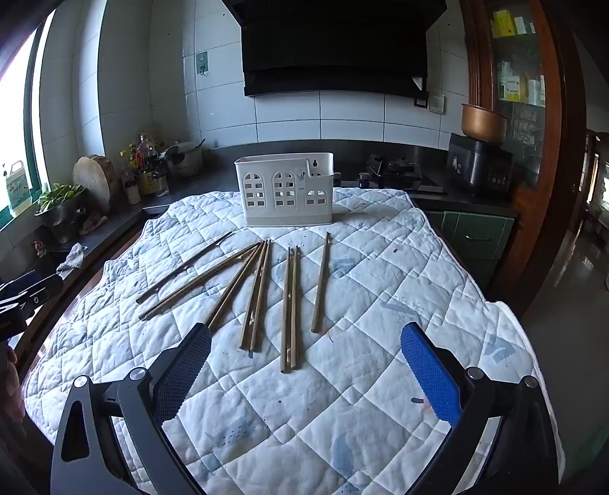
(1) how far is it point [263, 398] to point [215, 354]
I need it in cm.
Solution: My estimate is 8.1 cm.
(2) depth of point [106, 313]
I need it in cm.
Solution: Estimated at 28.7 cm.
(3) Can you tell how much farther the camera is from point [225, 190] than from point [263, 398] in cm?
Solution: Roughly 62.8 cm.
